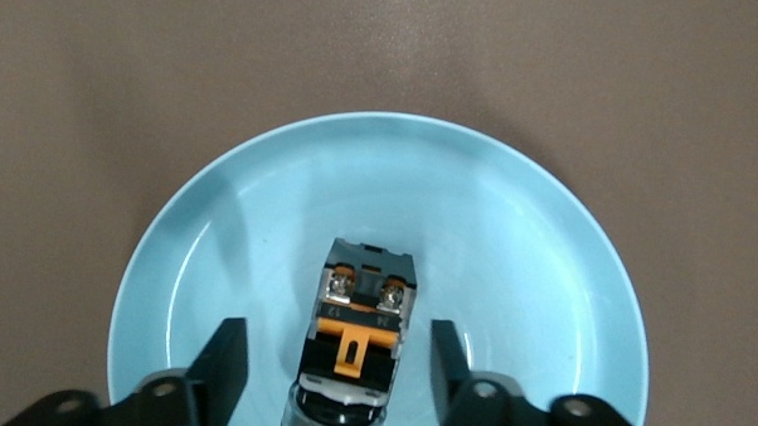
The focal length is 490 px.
<question>What translation, sideways and vertical only, points the jaws at the blue plate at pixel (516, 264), in centimeters? Reply in plain English.</question>
<answer>Shift it 6.4 cm right and 2.9 cm up.</answer>
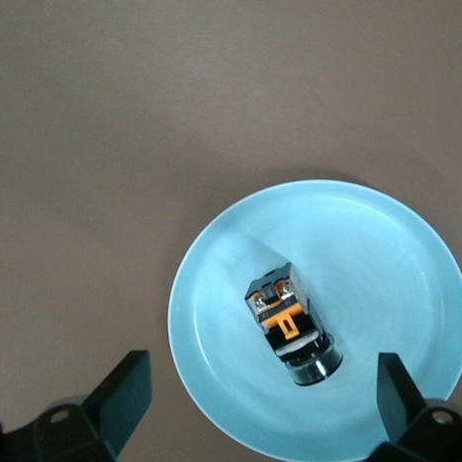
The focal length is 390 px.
<question>What translation, sideways and vertical only, points the jaws at the blue plate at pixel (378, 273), in centimeters? Reply in plain English.</question>
<answer>Shift it 6.8 cm right and 2.6 cm up.</answer>
